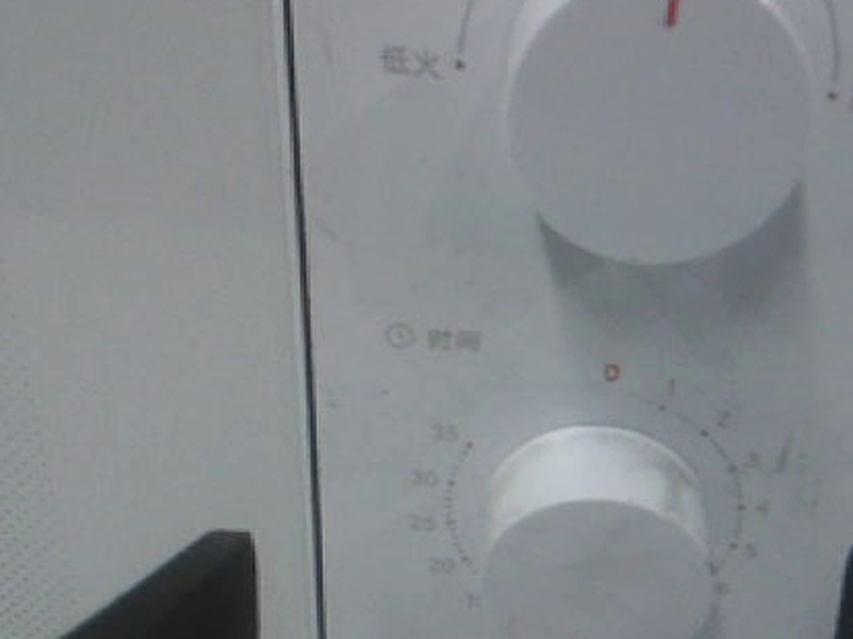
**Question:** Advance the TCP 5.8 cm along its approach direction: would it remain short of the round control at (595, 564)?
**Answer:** No

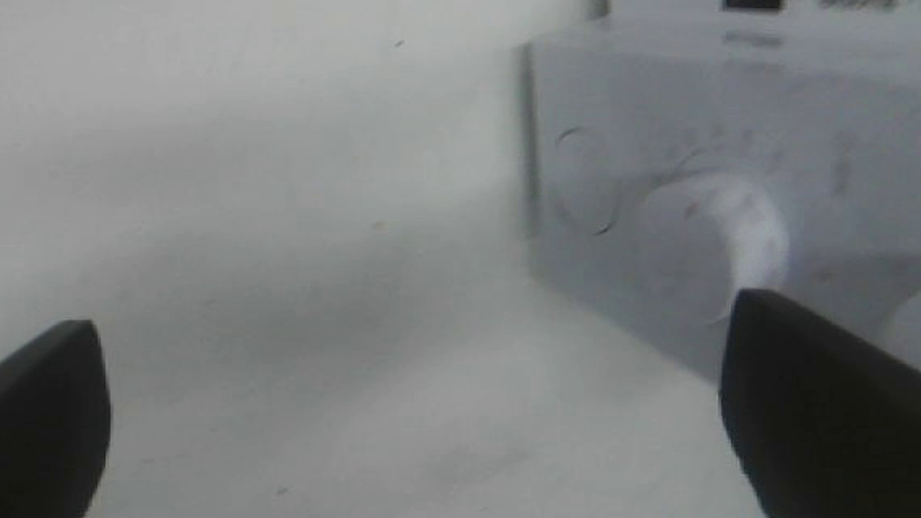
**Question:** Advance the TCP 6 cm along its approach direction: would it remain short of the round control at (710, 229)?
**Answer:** Yes

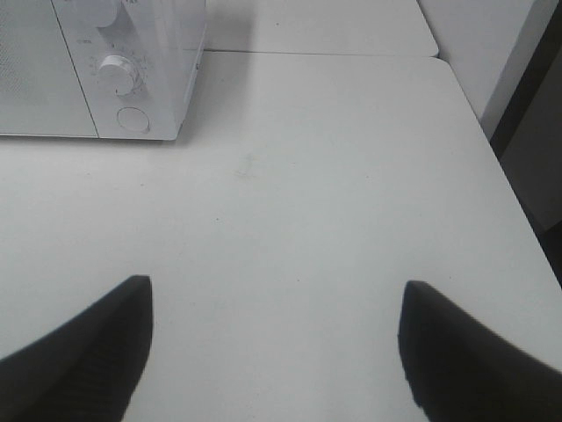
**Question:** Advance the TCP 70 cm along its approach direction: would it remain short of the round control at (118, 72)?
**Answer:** No

